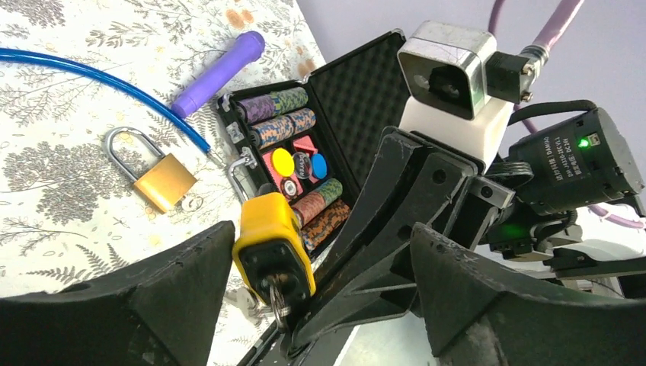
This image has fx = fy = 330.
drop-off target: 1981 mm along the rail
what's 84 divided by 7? 84 divided by 7 is 12.
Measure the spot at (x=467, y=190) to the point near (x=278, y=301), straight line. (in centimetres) I get 11.0 cm.
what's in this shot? A robot gripper is holding a yellow and black object over a patterned cloth, next to an open case of poker chips, a brass padlock, a purple cylindrical object and a blue cable.
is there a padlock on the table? Yes, there's a brass-coloured padlock lying on the cloth.
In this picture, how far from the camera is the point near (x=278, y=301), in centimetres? Approximately 15.2 cm.
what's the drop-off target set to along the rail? The drop-off target is 1981 mm along the rail.
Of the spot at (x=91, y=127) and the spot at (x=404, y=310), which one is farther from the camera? The spot at (x=91, y=127), I'd say.
